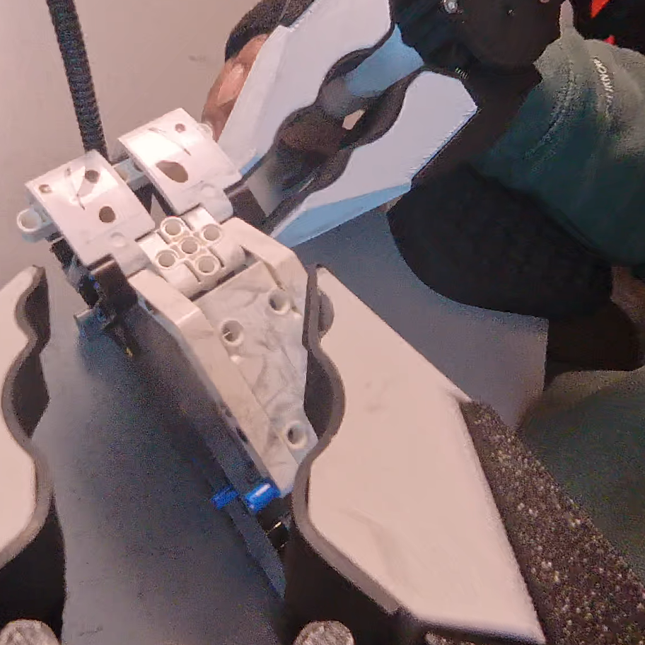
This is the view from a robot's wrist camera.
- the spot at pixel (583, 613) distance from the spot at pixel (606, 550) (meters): 0.011
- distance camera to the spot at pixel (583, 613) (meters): 0.071
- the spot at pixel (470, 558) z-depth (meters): 0.074
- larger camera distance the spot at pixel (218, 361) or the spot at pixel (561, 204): spot at pixel (561, 204)
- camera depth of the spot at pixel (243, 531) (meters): 0.216
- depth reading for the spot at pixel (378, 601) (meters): 0.068
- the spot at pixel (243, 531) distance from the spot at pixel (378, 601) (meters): 0.161
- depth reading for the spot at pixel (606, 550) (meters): 0.080
